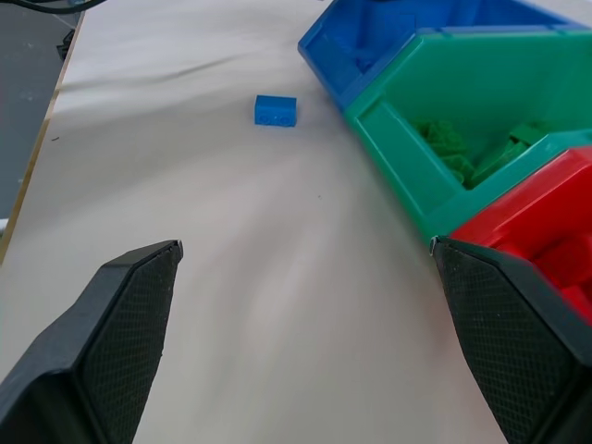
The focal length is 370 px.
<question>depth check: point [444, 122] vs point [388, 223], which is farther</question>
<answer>point [444, 122]</answer>
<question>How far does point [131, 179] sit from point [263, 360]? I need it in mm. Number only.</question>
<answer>144</answer>
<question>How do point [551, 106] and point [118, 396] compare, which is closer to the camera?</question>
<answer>point [118, 396]</answer>
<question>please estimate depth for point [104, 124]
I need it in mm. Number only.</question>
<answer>272</answer>
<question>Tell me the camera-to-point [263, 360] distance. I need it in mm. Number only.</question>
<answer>161</answer>
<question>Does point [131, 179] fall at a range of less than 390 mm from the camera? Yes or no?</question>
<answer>Yes.</answer>
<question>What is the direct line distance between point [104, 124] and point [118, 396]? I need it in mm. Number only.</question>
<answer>256</answer>
